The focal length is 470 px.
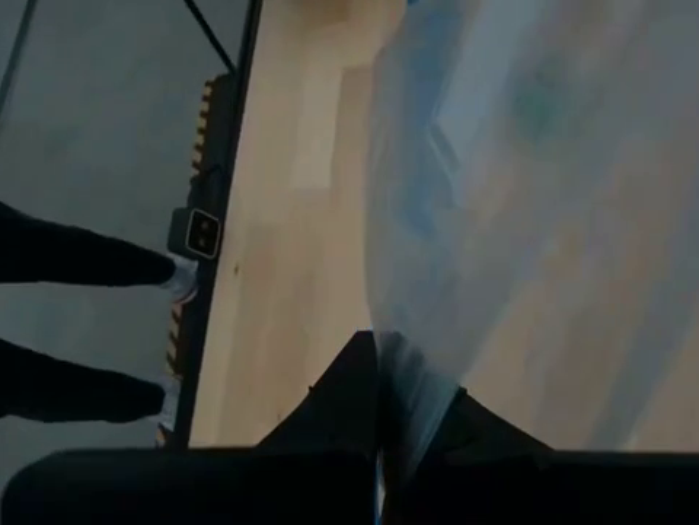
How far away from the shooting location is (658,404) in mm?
340

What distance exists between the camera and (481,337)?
15.43 inches

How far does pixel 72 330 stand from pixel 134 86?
965 mm

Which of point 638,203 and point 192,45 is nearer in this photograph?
point 638,203

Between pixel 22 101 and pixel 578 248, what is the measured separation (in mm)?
2452

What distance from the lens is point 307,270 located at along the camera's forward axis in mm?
463

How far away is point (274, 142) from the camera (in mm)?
521

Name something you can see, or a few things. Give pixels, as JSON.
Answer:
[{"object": "clear plastic bag", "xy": [542, 190]}]

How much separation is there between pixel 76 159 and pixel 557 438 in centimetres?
198.7

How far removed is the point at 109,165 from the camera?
1.733 m

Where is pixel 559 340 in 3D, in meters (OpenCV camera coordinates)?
(0.163, 0.061, 0.372)

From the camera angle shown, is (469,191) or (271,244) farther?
(271,244)

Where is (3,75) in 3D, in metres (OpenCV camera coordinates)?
(-1.653, -0.894, 2.141)

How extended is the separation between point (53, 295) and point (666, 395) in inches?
72.11

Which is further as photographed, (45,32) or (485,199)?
(45,32)

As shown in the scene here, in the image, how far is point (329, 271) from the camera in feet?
1.489

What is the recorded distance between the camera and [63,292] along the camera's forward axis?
5.320 feet

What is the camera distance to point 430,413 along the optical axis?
0.065 meters
